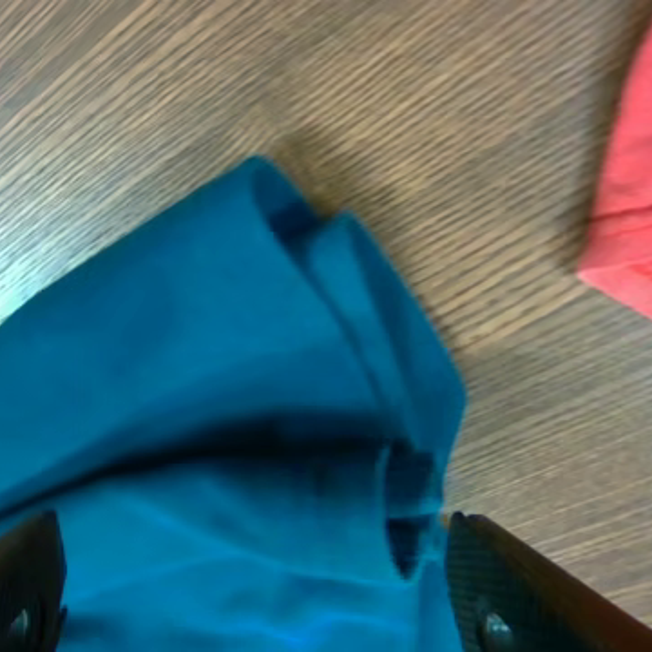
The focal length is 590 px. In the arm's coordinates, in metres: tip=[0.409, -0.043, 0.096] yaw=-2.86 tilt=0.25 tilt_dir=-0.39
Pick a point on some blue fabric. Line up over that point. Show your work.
Blue fabric: at (210, 399)
Spot straight below the gripper: (325, 362)
Error right in the image: about -0.037 m
Error up in the image: about -0.016 m
Image right, in the arm's axes = (cos(yaw), sin(yaw)) = (cos(-2.86), sin(-2.86)) = (-0.961, -0.278)
Image up, in the arm's axes = (-sin(yaw), cos(yaw)) = (0.278, -0.961)
Move = error right * image right + error up * image up = -0.037 * (-0.961, -0.278) + (-0.016) * (0.278, -0.961) = (0.031, 0.026) m
New position = tip + move = (0.409, -0.043) + (0.031, 0.026) = (0.440, -0.017) m
Distance to move = sqrt(0.031^2 + 0.026^2) = 0.040 m
Lined up already (within 0.02 m)? 0.040 >= 0.02, so no
